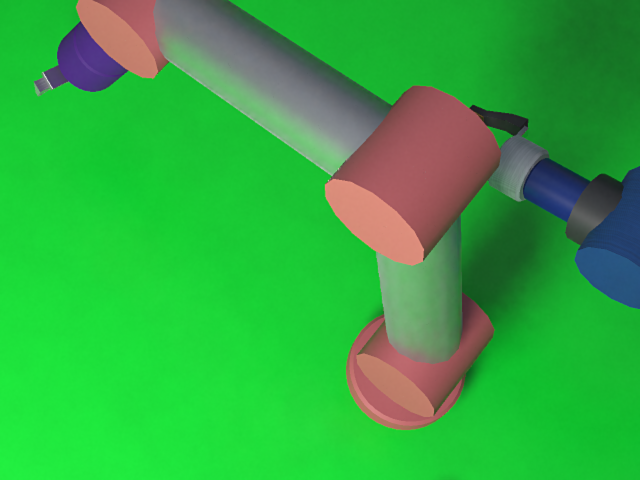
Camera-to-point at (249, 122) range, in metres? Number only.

1.64

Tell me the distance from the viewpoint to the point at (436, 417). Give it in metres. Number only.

1.51

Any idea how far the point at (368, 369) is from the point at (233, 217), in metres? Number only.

0.28

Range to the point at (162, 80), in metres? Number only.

1.64

